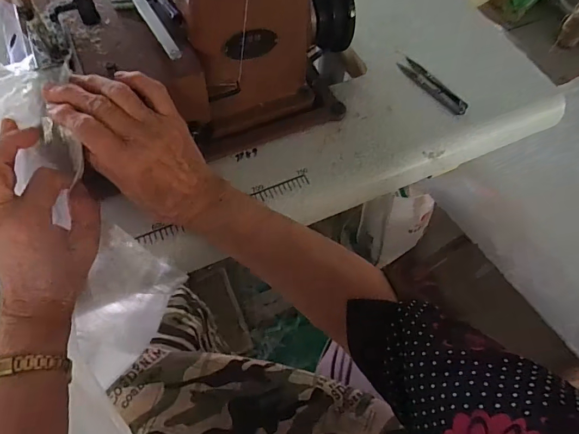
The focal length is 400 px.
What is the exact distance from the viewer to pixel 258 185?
0.404 metres

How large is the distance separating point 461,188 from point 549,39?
134.1cm

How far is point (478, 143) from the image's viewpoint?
0.460m

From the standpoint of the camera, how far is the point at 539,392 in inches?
8.64

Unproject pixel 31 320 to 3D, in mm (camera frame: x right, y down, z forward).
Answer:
(-196, 79, 303)

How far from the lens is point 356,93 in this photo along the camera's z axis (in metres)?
0.465

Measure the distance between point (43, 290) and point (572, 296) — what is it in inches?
27.23

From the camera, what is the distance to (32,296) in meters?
0.304

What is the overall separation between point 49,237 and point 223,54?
0.213 metres

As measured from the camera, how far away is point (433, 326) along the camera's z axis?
0.287 metres

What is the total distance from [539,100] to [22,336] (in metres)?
0.583

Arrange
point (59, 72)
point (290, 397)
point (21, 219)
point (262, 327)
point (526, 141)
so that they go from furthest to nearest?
point (262, 327)
point (526, 141)
point (290, 397)
point (59, 72)
point (21, 219)

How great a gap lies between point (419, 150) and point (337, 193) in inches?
4.39

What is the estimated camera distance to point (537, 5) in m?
1.741

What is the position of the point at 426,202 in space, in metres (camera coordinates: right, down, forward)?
(0.342, -0.036, 0.998)

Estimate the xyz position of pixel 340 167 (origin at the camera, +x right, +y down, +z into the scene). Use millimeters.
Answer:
(54, -52, 418)

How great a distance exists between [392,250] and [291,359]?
385 millimetres

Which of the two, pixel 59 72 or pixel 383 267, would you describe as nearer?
pixel 59 72

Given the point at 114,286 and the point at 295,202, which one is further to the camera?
the point at 295,202

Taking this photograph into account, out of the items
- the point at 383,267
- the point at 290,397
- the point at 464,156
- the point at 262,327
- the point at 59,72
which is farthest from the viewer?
the point at 383,267

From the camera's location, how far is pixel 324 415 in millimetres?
498

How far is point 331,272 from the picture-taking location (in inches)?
12.67

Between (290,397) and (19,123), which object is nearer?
(19,123)
